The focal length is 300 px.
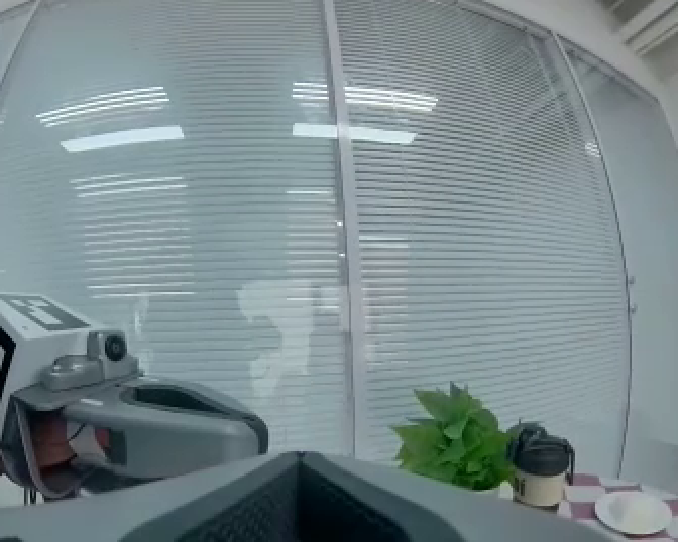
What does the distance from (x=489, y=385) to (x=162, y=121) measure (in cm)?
111.2

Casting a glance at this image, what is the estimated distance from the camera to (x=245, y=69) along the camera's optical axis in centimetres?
77.0

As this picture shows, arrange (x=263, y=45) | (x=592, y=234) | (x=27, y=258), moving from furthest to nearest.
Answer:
(x=592, y=234)
(x=263, y=45)
(x=27, y=258)

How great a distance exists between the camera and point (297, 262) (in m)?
0.706

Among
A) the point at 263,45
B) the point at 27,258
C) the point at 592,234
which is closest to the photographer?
the point at 27,258

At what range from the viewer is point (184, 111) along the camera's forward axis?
0.714m

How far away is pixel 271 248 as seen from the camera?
698 millimetres

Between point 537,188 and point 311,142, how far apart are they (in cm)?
72.4

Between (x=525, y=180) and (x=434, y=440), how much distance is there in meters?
0.857

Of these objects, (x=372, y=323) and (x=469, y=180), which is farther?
(x=469, y=180)

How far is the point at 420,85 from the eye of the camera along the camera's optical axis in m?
0.882

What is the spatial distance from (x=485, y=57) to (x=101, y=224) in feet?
4.432

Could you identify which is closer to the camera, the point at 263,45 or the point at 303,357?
the point at 303,357

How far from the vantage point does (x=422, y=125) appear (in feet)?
2.787

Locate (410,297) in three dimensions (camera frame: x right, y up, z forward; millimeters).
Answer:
(176, -62, 744)

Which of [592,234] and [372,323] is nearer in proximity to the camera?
[372,323]

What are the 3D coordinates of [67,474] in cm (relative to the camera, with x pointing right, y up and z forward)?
(-14.6, -10.6, 10.5)

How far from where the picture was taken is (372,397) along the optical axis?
67.6cm

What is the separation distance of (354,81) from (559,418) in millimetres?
1183

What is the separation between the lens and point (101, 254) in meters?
0.614

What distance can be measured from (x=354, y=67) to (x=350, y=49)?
0.260ft

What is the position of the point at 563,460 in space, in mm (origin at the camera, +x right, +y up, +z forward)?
(334, -261, 342)

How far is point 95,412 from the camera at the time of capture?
0.110 meters
